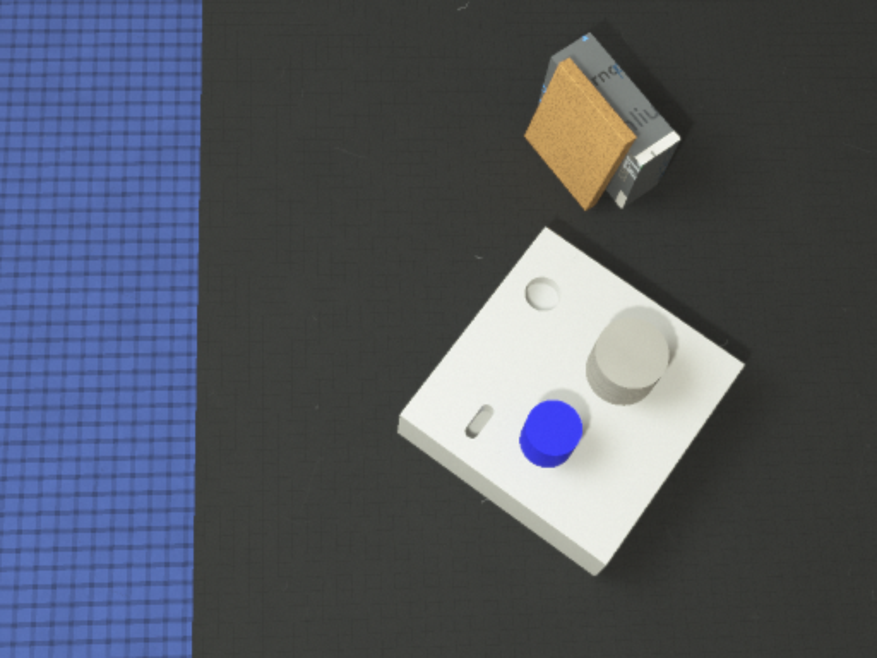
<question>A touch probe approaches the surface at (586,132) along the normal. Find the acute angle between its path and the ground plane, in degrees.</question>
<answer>10</answer>
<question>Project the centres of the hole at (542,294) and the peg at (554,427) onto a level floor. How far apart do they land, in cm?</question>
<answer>9.0</answer>
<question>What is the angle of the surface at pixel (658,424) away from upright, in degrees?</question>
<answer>90</answer>
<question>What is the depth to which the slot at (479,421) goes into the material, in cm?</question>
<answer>1.5</answer>
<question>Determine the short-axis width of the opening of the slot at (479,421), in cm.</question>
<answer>0.8</answer>
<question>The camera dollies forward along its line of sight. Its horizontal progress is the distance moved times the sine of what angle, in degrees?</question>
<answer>19</answer>
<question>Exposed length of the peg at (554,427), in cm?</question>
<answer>3.1</answer>
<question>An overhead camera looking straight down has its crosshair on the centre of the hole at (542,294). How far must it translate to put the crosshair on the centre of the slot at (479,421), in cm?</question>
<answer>8.8</answer>
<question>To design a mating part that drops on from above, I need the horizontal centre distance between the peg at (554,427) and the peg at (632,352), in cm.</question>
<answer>6.2</answer>
